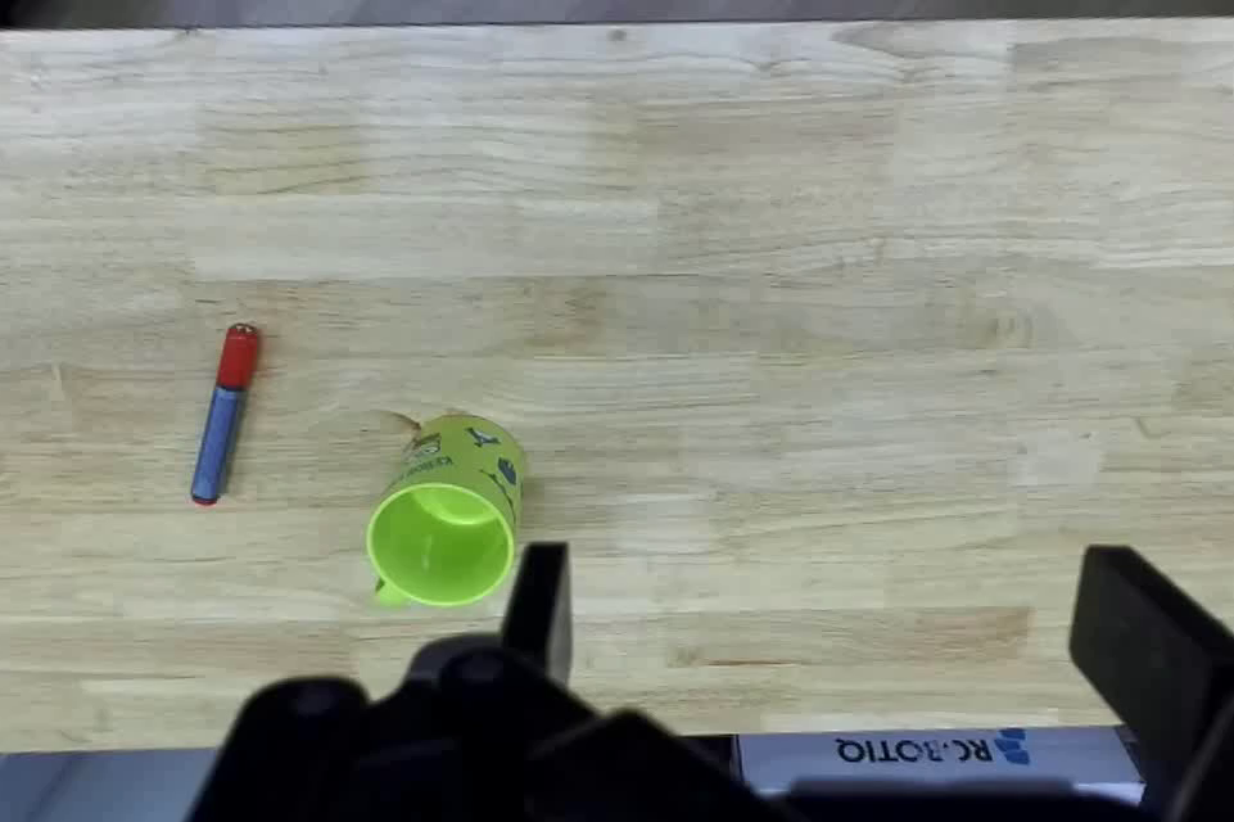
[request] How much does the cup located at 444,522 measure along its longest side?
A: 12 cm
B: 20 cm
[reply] A
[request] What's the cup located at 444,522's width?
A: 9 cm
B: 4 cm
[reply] A
